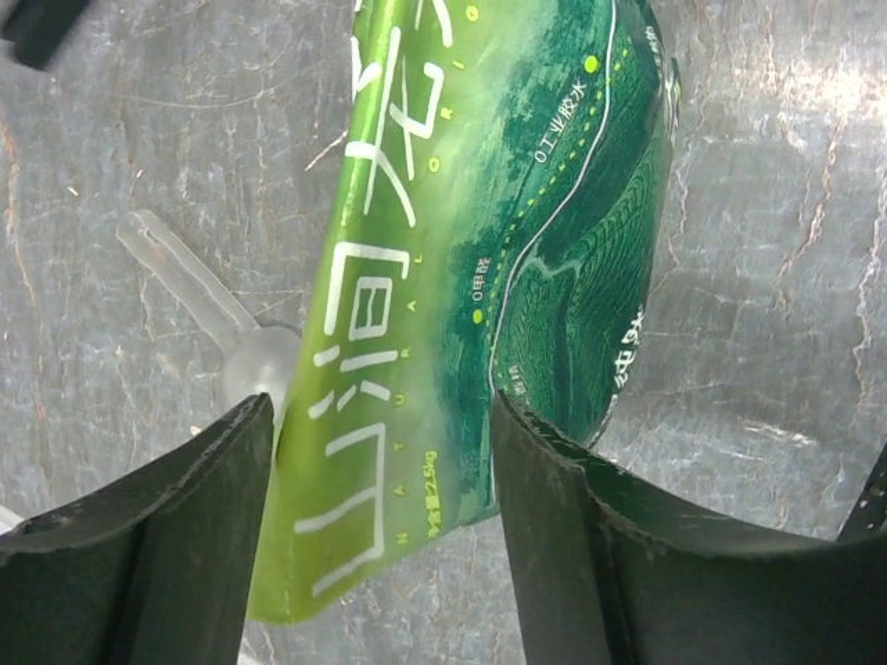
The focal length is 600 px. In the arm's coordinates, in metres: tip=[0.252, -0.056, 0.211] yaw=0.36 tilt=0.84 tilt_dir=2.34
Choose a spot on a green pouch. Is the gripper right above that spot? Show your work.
Green pouch: at (484, 283)
Spot straight below the gripper: (433, 380)
Offset right in the image ≈ 0.009 m
Offset up in the image ≈ 0.029 m
Image right, in the arm's axes = (cos(yaw), sin(yaw)) = (cos(0.36), sin(0.36)) = (0.936, 0.352)
Image up, in the arm's axes = (-sin(yaw), cos(yaw)) = (-0.352, 0.936)
Move = offset right × image right + offset up × image up = 0.009 × (0.936, 0.352) + 0.029 × (-0.352, 0.936) = (-0.002, 0.030) m
Goal = tip + move = (0.252, -0.056) + (-0.002, 0.030) = (0.250, -0.026) m
Distance to move = √((-0.002)² + 0.030²) = 0.030 m
Lined up (within 0.02 m)? 0.030 ≥ 0.02, so no
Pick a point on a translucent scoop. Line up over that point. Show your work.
Translucent scoop: at (259, 349)
Spot straight below the gripper: (433, 380)
Offset right in the image ≈ -0.177 m
Offset up in the image ≈ -0.023 m (measured parallel to the ground, though from here the point appears above the landing spot)
Image right, in the arm's axes = (cos(yaw), sin(yaw)) = (cos(0.36), sin(0.36)) = (0.936, 0.352)
Image up, in the arm's axes = (-sin(yaw), cos(yaw)) = (-0.352, 0.936)
Move = offset right × image right + offset up × image up = -0.177 × (0.936, 0.352) + (-0.023) × (-0.352, 0.936) = (-0.158, -0.084) m
Goal = tip + move = (0.252, -0.056) + (-0.158, -0.084) = (0.094, -0.140) m
Distance to move = √((-0.158)² + (-0.084)²) = 0.179 m
Lined up already (within 0.02 m)? 0.179 ≥ 0.02, so no
